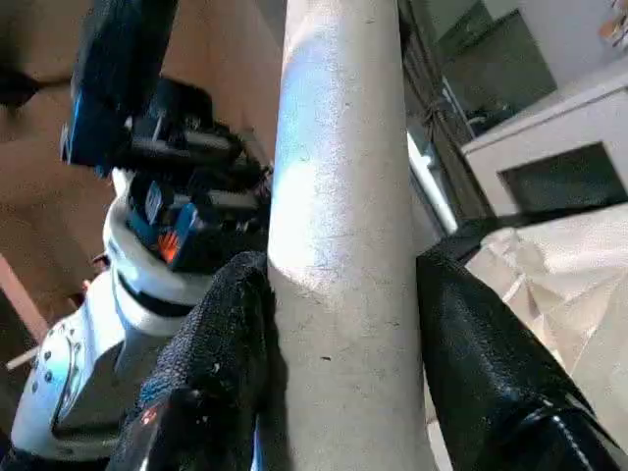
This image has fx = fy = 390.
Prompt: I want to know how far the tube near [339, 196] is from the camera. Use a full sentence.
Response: The tube near [339, 196] has a depth from the camera of 94 mm.

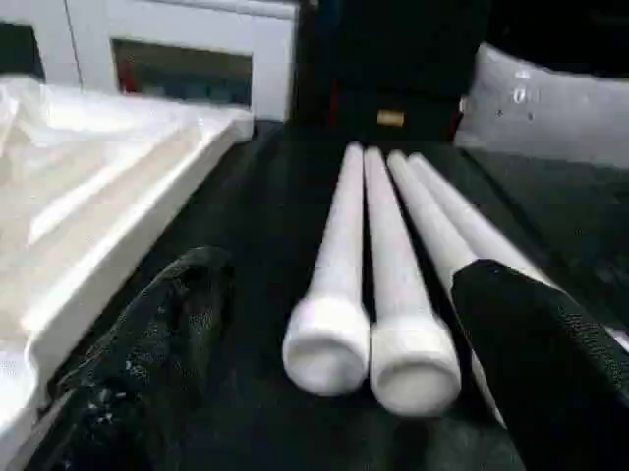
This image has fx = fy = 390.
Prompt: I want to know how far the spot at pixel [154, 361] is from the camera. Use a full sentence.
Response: The spot at pixel [154, 361] has a depth from the camera of 64 mm.

